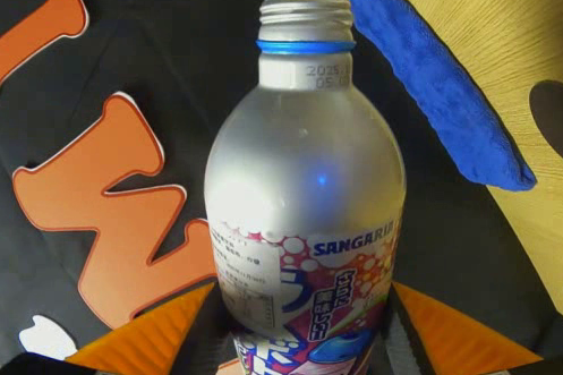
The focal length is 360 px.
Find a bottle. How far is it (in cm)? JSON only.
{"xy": [306, 167], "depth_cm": 8.8}
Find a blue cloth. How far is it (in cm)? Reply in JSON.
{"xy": [417, 44], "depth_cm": 35.7}
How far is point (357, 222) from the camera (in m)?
0.09
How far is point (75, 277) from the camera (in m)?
0.51
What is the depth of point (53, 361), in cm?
6.3
